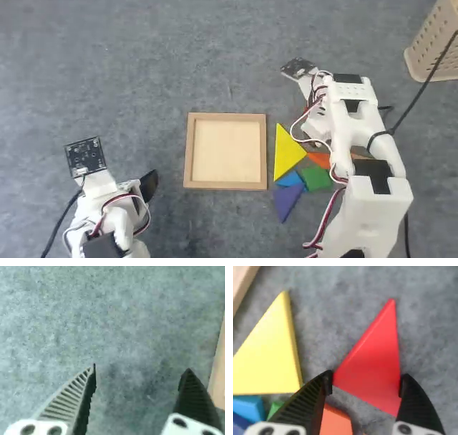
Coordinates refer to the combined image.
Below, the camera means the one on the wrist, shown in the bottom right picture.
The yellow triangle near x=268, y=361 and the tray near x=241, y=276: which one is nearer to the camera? the tray
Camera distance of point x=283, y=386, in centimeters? 12.3 cm
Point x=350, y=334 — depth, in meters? 0.108 m
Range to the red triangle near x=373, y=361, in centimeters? 10.8 cm
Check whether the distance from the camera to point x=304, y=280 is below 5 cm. no
